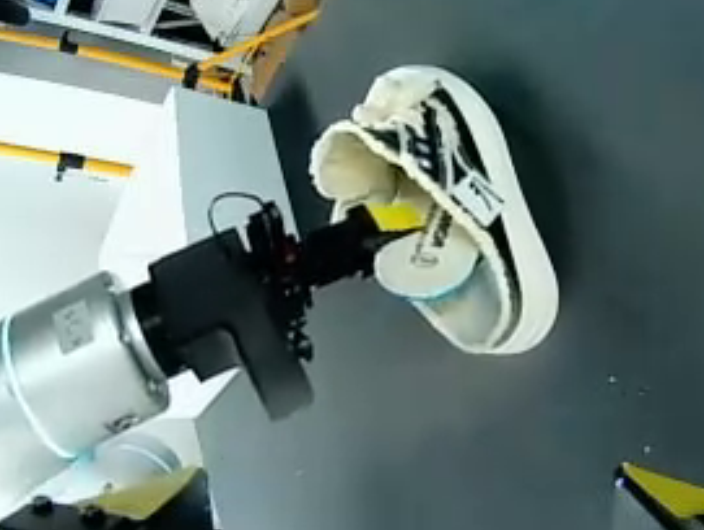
Tell me how far into the scene the shoe at (453,227) sits, measured from the camera.
36.2 centimeters.
Let me check the distance from the shoe at (453,227) to the spot at pixel (359,92).
26.1 centimeters.
Estimate the camera's range to the spot at pixel (650,453).
28.1 centimeters.
does the spot at pixel (71,216) sit further than 100 centimeters away from the lens
Yep.
In this image, which is closer: the spot at pixel (297,502) or the spot at pixel (248,466)?
The spot at pixel (297,502).
Next, the distance between the spot at pixel (248,466) and the spot at pixel (650,453).
52.0 centimeters.
How much distance separates the camera from the spot at pixel (1,429)?
26.5 centimeters.
What is the distance between the camera and the spot at pixel (359,92)?
56.1 centimeters.
